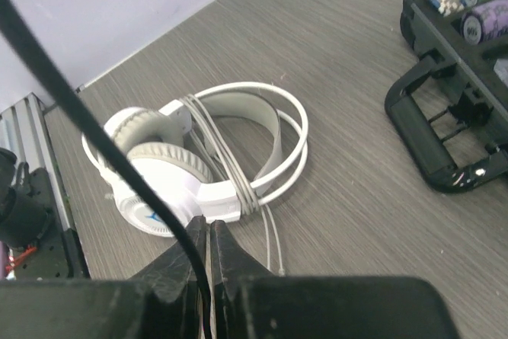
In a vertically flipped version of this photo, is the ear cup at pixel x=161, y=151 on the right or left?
Left.
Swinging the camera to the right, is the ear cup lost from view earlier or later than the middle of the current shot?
Earlier.
